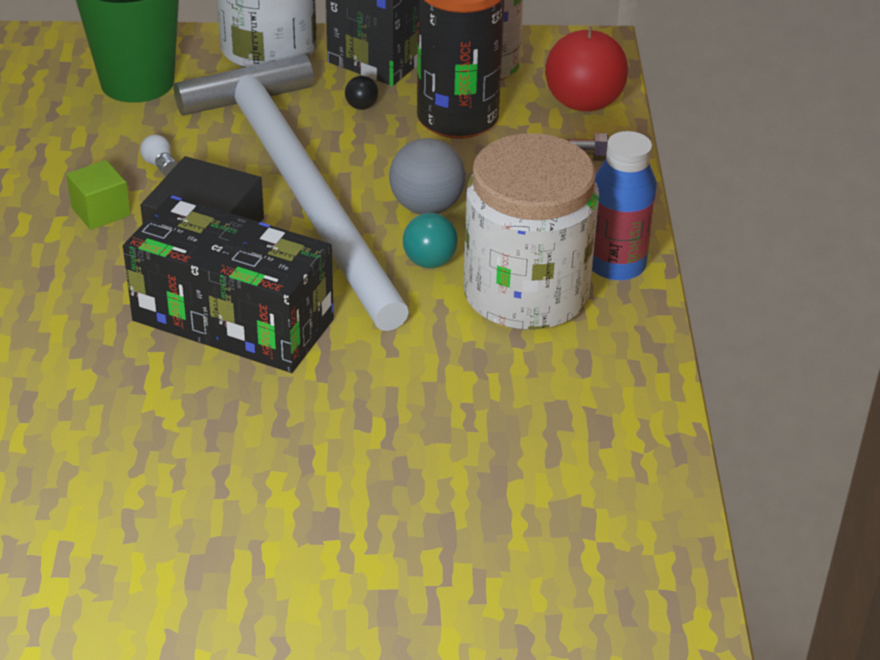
Could you work out the distance between the hammer seen at x=298, y=170 and the ball seen at x=427, y=176? No need to be exact.
0.1 metres

What's the camera's distance to the hammer seen at x=298, y=170?
1: 1.3 metres
2: 0.7 metres
3: 0.9 metres
4: 0.5 metres
1

Is distance camera to the jar seen at x=530, y=231 smaller than 0.5 metres?
1: Yes
2: No
2

